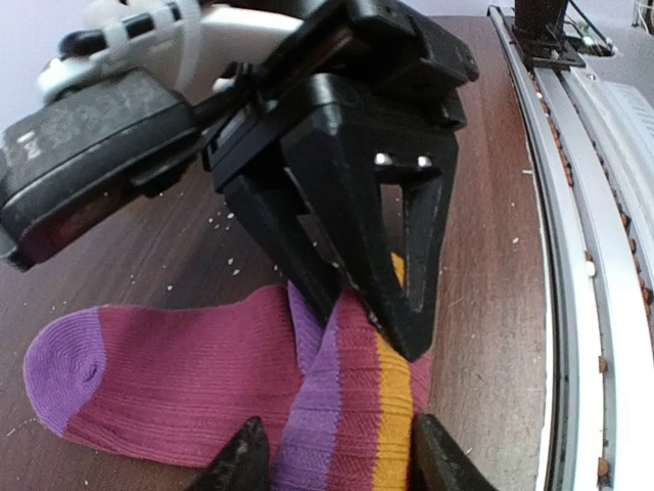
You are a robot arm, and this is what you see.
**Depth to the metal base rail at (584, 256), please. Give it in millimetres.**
140 mm

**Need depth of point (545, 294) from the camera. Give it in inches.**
5.3 in

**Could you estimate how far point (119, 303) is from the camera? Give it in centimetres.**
18.9 cm

